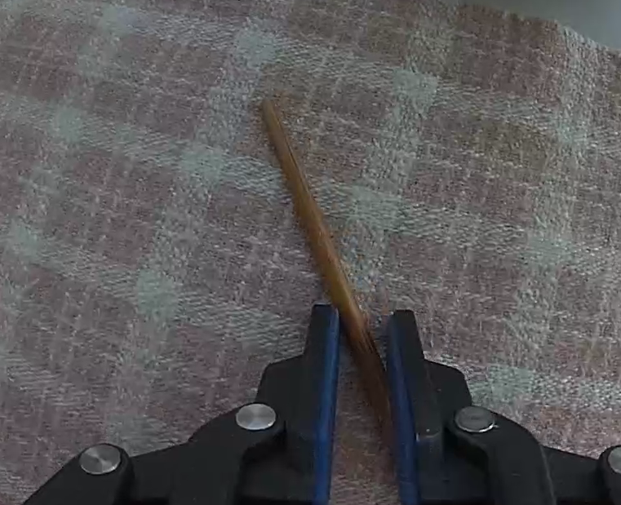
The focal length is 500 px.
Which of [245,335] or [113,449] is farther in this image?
[245,335]

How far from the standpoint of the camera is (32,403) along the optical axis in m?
0.116

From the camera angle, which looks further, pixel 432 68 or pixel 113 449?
pixel 432 68

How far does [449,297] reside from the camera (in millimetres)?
114

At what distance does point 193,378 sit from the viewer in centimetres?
11.5

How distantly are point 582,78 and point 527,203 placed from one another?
42mm

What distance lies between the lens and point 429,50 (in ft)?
0.398

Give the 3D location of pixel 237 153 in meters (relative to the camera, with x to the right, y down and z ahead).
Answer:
(-0.018, -0.024, 0.120)

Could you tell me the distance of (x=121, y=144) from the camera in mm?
122

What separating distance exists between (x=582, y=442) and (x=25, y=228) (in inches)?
6.11

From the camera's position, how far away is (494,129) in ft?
0.385

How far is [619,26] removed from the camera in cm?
12.2

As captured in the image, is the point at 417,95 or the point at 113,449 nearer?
the point at 113,449

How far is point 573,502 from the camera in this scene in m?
0.064

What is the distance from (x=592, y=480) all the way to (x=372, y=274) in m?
0.067

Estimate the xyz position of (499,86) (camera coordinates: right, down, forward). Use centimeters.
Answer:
(4.9, -4.3, 11.9)

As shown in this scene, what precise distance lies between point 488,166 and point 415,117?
0.022 meters

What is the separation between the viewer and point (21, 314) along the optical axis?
0.389ft

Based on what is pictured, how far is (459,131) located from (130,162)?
0.083 metres

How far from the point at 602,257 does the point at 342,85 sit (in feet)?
0.263

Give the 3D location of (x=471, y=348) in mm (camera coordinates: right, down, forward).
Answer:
(37, 23, 112)
